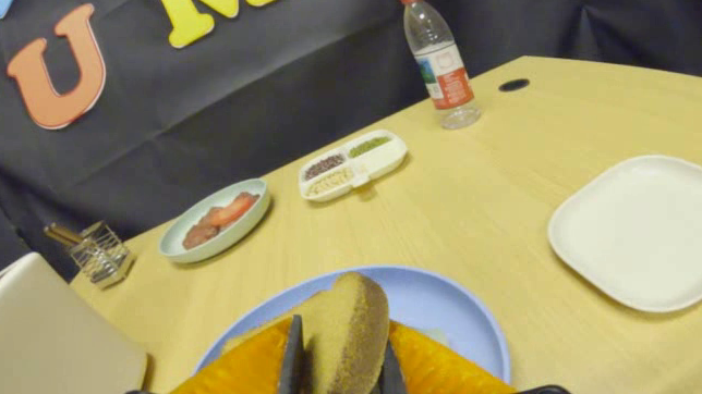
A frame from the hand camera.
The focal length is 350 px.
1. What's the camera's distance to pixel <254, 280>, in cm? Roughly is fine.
It's about 36 cm away.
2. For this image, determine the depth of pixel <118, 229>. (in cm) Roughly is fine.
It's about 79 cm away.
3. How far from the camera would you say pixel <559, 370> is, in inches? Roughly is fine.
Looks like 6 in.
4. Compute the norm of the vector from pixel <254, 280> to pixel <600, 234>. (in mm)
Around 325 mm.
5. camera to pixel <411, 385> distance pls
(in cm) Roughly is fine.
Looks like 9 cm.
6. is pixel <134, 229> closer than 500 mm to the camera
Nope.
